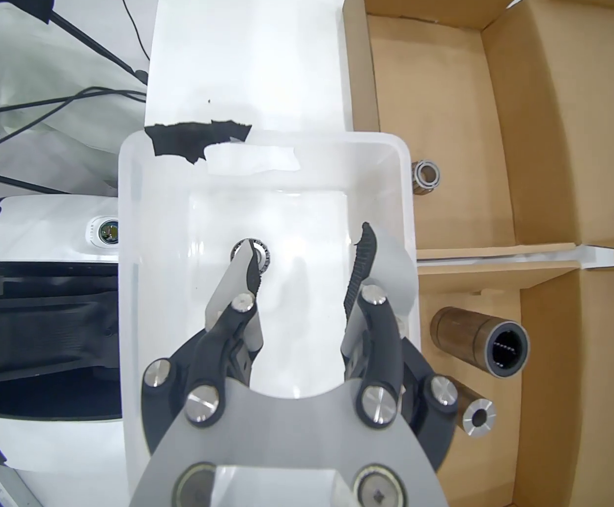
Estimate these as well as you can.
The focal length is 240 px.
Ranking the point at <71, 304> and the small silver sleeve @ <477, 414> by distance from the camera, which comes out farther? Answer: point at <71, 304>
Ranking the dark tube @ <477, 343> and the point at <220, 406> by distance from the camera, which comes out farther? Answer: dark tube @ <477, 343>
Ranking the point at <124, 185> and the point at <55, 123> by distance from the camera, which comes out farther? Answer: point at <55, 123>
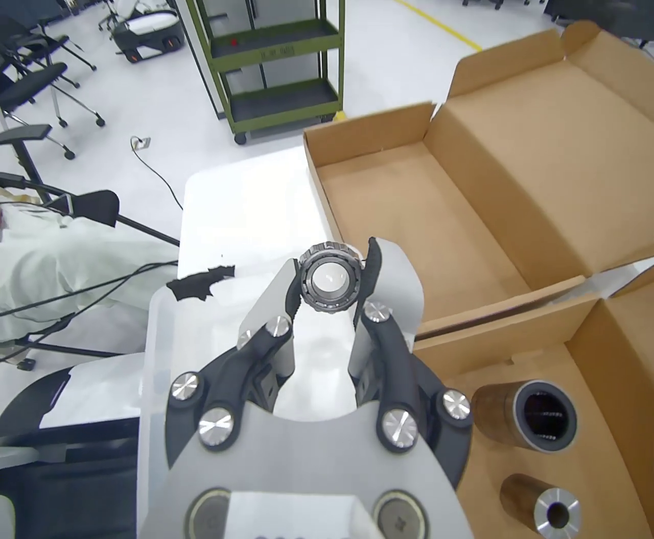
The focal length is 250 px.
Ranking the metal roller bearing @ <330, 278> and the point at <332, 67> by distance from the camera, which comes out farther? Answer: point at <332, 67>
Ranking the sleeve @ <536, 413> and the point at <195, 56> by distance from the camera, which comes out farther? Answer: point at <195, 56>
Ranking the point at <216, 53> and the point at <358, 97> by distance from the camera, which comes out farther? Answer: point at <358, 97>
